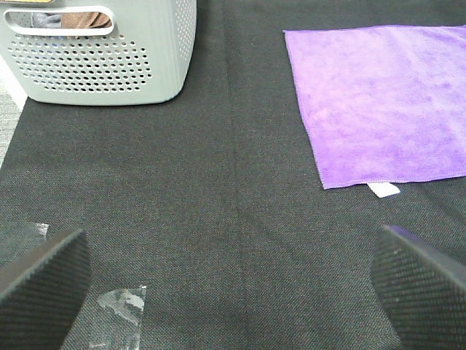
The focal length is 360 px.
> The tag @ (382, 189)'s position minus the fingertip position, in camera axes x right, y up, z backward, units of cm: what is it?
(18.1, -0.5, -31.2)
